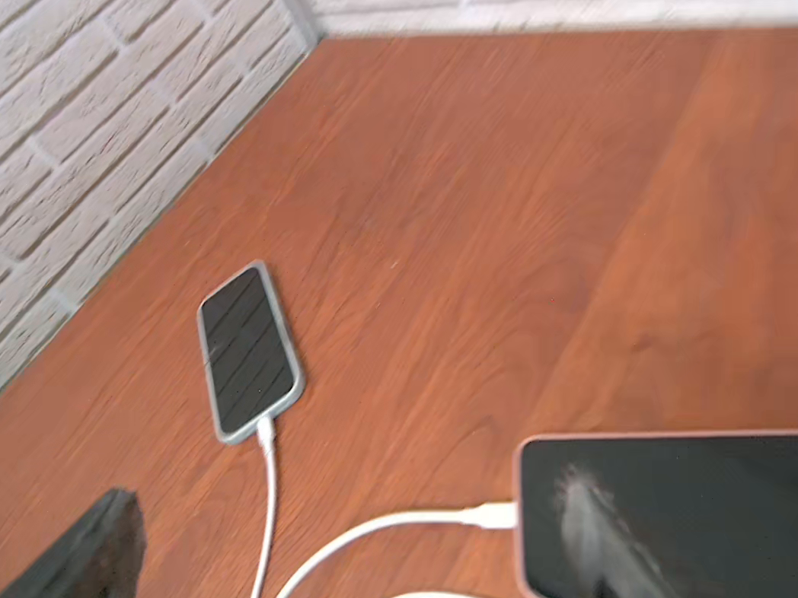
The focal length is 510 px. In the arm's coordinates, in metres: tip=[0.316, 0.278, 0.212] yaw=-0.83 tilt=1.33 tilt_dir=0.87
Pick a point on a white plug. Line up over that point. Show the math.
White plug: at (491, 516)
Where the gripper would land: below the picture
Offset right in the picture ≈ -0.021 m
Offset up in the picture ≈ 0.068 m
Picture right, in the arm's axes = (cos(yaw), sin(yaw)) = (cos(-0.83), sin(-0.83)) = (0.675, -0.738)
Picture up, in the arm's axes = (-sin(yaw), cos(yaw)) = (0.738, 0.675)
Move = offset right × picture right + offset up × picture up = -0.021 × (0.675, -0.738) + 0.068 × (0.738, 0.675) = (0.036, 0.061) m
Goal = tip + move = (0.316, 0.278) + (0.036, 0.061) = (0.352, 0.339) m
Length of the move = √(0.036² + 0.061²) = 0.071 m
Already lined up (within 0.02 m)? 0.071 ≥ 0.02, so no
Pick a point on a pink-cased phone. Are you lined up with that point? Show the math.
Pink-cased phone: at (761, 528)
Where the gripper would land: below the picture
Offset right in the picture ≈ 0.091 m
Offset up in the picture ≈ 0.045 m
Picture right, in the arm's axes = (cos(yaw), sin(yaw)) = (cos(-0.83), sin(-0.83)) = (0.675, -0.738)
Picture up, in the arm's axes = (-sin(yaw), cos(yaw)) = (0.738, 0.675)
Move = offset right × picture right + offset up × picture up = 0.091 × (0.675, -0.738) + 0.045 × (0.738, 0.675) = (0.095, -0.037) m
Goal = tip + move = (0.316, 0.278) + (0.095, -0.037) = (0.411, 0.241) m
Length of the move = √(0.095² + (-0.037)²) = 0.102 m
Lined up (within 0.02 m)? 0.102 ≥ 0.02, so no
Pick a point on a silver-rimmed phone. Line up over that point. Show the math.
Silver-rimmed phone: at (250, 349)
Where the gripper would land: below the picture
Offset right in the picture ≈ -0.198 m
Offset up in the picture ≈ 0.215 m
Picture right, in the arm's axes = (cos(yaw), sin(yaw)) = (cos(-0.83), sin(-0.83)) = (0.675, -0.738)
Picture up, in the arm's axes = (-sin(yaw), cos(yaw)) = (0.738, 0.675)
Move = offset right × picture right + offset up × picture up = -0.198 × (0.675, -0.738) + 0.215 × (0.738, 0.675) = (0.025, 0.291) m
Goal = tip + move = (0.316, 0.278) + (0.025, 0.291) = (0.341, 0.569) m
Length of the move = √(0.025² + 0.291²) = 0.292 m
Already lined up (within 0.02 m)? 0.292 ≥ 0.02, so no
